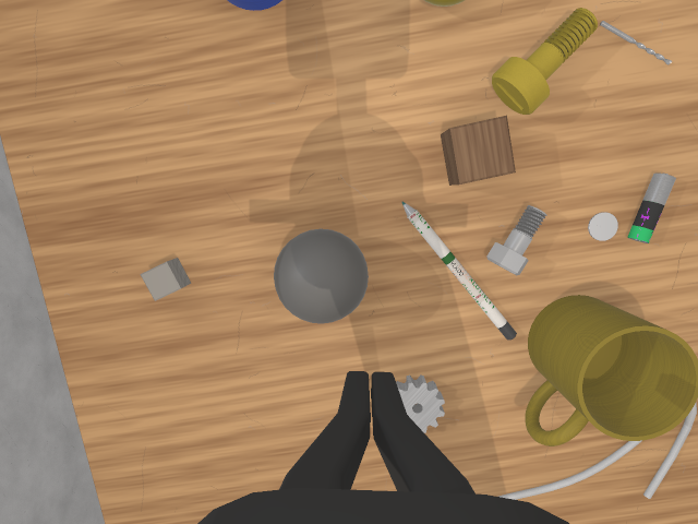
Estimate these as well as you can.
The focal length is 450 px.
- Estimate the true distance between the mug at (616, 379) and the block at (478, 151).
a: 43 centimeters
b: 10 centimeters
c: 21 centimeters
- c: 21 centimeters
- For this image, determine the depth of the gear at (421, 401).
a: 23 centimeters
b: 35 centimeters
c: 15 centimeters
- b: 35 centimeters
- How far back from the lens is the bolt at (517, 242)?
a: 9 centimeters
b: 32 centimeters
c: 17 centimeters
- b: 32 centimeters
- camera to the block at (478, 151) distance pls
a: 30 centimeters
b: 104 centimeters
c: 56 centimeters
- a: 30 centimeters
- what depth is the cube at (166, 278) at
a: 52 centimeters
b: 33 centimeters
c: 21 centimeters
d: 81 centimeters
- b: 33 centimeters
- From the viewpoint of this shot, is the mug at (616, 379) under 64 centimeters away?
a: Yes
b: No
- a: Yes
